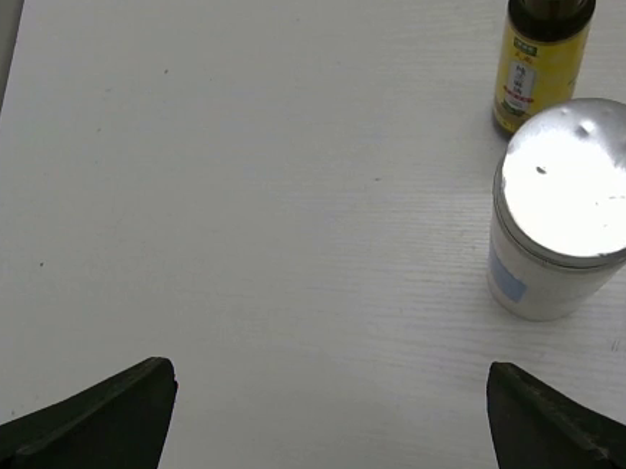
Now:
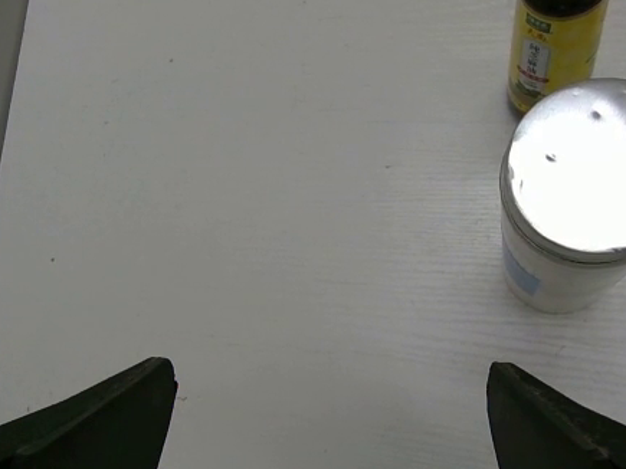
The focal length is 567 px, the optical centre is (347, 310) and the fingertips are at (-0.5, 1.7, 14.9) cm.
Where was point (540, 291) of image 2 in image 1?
[525, 298]
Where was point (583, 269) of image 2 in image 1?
[569, 274]
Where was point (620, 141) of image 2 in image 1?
[605, 156]
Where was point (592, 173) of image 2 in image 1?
[578, 184]
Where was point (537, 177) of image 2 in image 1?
[528, 188]
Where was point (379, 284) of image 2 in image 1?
[368, 291]
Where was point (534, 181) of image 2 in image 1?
[525, 192]
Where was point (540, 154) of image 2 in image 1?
[531, 166]
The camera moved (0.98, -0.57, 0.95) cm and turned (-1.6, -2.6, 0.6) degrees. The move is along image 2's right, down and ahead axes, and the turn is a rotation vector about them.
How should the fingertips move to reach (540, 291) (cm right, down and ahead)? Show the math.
Same point in image 1: (525, 298)
Lens distortion: small
Corrected for the turn = (525, 298) rotated by (1.6, 2.6, -0.6) degrees = (554, 280)
Shift in x = 554 - 540 = 14 px
Pixels from centre = 554 - 347 = 207 px
Depth = (focal length × move right - pixels from centre × move ahead) / shift = (567 × 0.98 - 207 × 0.95) / 14 = (555.66 - 196.65) / 14 = 359.01 / 14 = 25.6 cm
Right of the camera = (x - centre x) × depth / focal length = (540 - 347) × 25.6 / 567 = 8.7 cm
Down from the camera = (y - centre y) × depth / focal length = (291 - 310) × 25.6 / 567 = -0.9 cm
Offset = (right, down, depth) - fingertips = (8.7, -0.9, 25.6) - (-0.5, 1.7, 14.9) = (9.2, -2.6, 10.7) cm
Between the fingers? no
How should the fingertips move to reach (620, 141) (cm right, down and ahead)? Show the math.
Same point in image 1: (605, 156)
Lens distortion: small
Corrected for the turn = (605, 156) rotated by (1.6, 2.6, -0.6) degrees = (637, 132)
Shift in x = 637 - 620 = 17 px
Pixels from centre = 637 - 347 = 290 px
Depth = (focal length × move right - pixels from centre × move ahead) / shift = (567 × 0.98 - 290 × 0.95) / 17 = (555.66 - 275.5) / 17 = 280.16 / 17 = 16.5 cm
Right of the camera = (x - centre x) × depth / focal length = (620 - 347) × 16.5 / 567 = 7.9 cm
Down from the camera = (y - centre y) × depth / focal length = (141 - 310) × 16.5 / 567 = -4.9 cm
Offset = (right, down, depth) - fingertips = (7.9, -4.9, 16.5) - (-0.5, 1.7, 14.9) = (8.4, -6.6, 1.6) cm
Between the fingers? no
